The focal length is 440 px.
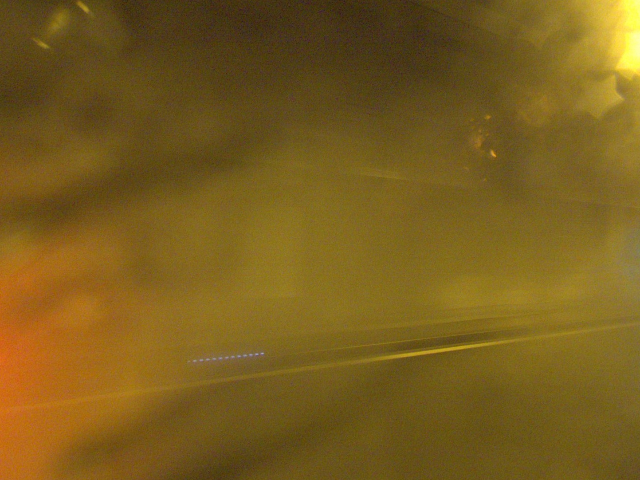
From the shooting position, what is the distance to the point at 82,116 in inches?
220

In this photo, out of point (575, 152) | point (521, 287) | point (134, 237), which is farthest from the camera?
point (575, 152)

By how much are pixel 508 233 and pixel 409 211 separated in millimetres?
2812

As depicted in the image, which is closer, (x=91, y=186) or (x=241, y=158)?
(x=91, y=186)

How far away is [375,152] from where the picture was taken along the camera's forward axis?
24.9ft

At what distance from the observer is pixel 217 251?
673 centimetres

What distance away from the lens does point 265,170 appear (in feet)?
22.1

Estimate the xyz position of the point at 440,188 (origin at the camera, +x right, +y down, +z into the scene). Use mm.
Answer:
(2343, -957, 8407)

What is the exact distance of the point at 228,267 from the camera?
22.3ft

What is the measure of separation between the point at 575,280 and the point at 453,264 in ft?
13.3

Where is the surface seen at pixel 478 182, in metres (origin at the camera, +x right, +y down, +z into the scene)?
(3.30, -1.14, 8.95)

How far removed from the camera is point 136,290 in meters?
5.92

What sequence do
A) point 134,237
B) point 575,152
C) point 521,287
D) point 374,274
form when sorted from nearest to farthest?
1. point 134,237
2. point 374,274
3. point 521,287
4. point 575,152

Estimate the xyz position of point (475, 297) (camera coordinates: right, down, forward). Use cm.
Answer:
(318, 113, 879)

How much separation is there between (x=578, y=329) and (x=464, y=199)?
3.15 metres

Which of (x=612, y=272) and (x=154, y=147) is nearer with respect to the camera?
(x=154, y=147)

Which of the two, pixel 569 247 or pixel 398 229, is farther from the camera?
pixel 569 247

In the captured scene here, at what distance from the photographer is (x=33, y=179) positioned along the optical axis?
5.38 m

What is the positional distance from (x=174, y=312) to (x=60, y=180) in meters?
2.17

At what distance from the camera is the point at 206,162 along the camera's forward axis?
633 centimetres

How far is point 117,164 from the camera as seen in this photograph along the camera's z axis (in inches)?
229

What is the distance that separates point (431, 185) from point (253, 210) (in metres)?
3.60

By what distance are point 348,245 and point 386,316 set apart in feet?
4.50
